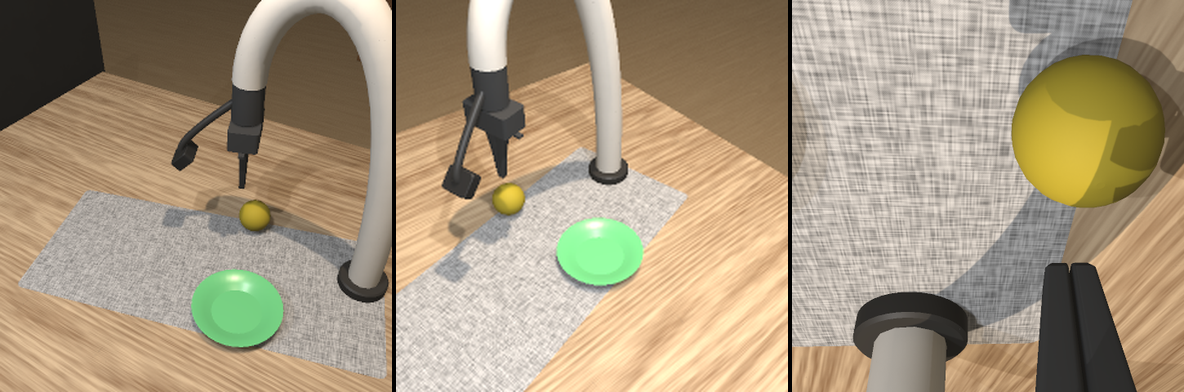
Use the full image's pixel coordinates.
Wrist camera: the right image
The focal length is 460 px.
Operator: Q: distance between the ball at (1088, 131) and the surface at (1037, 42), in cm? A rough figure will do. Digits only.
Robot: 6
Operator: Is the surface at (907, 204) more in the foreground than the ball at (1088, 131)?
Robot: No.
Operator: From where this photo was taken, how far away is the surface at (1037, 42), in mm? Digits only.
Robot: 207
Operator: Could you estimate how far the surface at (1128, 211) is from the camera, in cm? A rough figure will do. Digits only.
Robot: 29
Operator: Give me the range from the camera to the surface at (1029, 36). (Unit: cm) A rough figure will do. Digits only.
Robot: 21
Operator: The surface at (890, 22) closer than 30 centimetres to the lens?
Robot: Yes.
